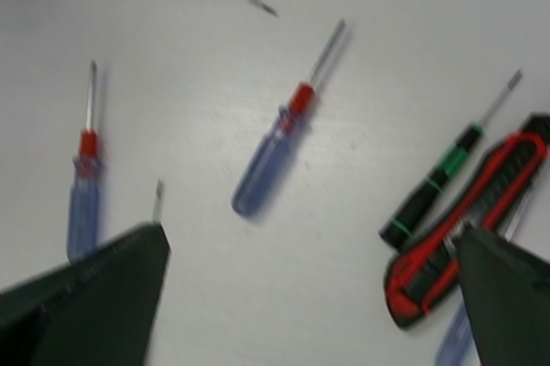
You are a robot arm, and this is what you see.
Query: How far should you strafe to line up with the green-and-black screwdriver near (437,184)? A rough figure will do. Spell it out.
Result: right: eight centimetres
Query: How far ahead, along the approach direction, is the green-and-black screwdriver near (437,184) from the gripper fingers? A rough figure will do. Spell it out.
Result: thirteen centimetres
